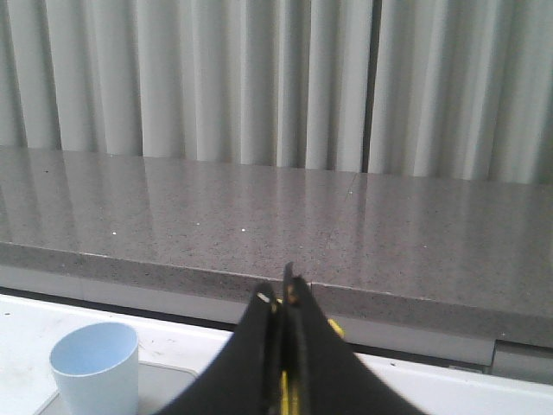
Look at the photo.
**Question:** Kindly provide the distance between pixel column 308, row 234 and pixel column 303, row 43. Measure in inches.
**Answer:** 24.6

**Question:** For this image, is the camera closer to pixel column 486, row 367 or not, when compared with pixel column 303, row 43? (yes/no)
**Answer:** Yes.

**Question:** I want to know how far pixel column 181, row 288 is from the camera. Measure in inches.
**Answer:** 24.1

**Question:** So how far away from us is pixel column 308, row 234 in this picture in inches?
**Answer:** 28.2

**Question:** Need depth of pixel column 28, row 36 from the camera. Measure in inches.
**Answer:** 52.1

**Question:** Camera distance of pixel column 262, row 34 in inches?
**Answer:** 44.6

